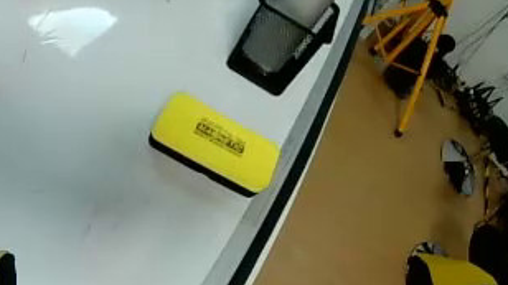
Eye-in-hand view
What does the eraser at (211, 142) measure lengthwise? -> About 111 millimeters.
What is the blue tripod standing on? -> The tripod is yellow, not blue, and it stands on a brown floor.
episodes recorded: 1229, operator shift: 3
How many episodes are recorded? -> 1229 episodes
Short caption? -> Eraser and mesh holder on a white tabletop
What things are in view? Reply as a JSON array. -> ["eraser", "black mesh holder", "white table", "tripod", "brown floor"]
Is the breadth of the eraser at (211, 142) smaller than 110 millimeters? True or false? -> True.
